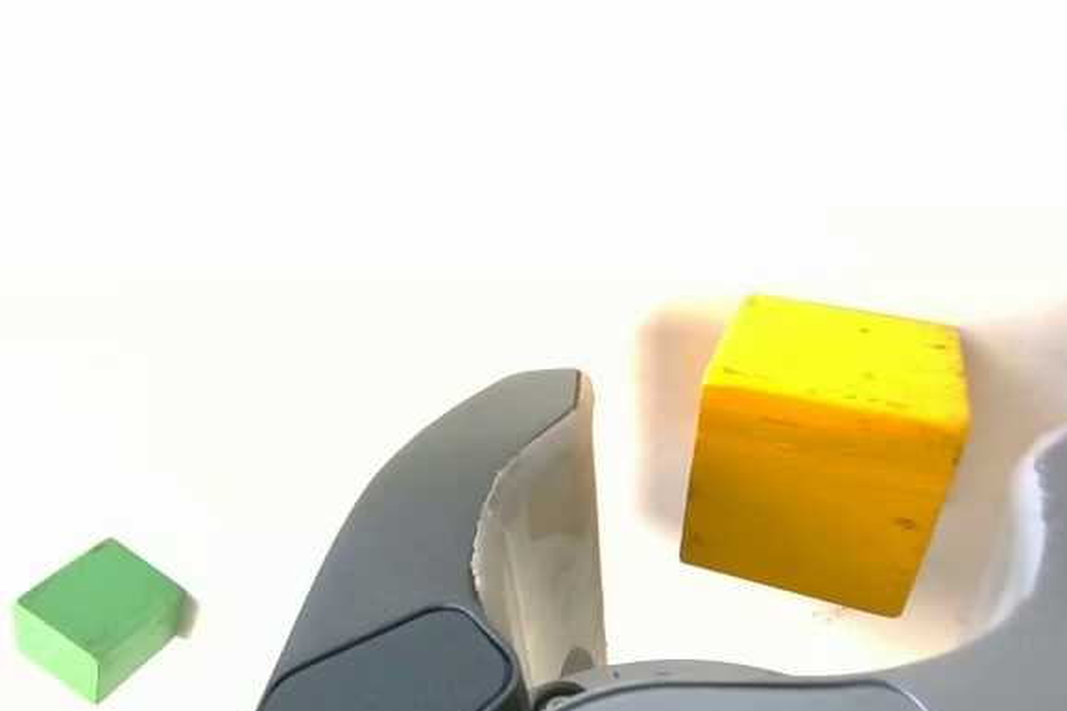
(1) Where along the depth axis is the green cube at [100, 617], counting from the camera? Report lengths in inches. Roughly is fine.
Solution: Around 11 in.
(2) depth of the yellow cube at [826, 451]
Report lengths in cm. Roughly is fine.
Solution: Around 11 cm.
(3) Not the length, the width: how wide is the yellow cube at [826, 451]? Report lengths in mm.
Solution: Around 40 mm.
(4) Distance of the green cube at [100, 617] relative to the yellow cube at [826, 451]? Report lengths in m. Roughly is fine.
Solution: Around 0.28 m.
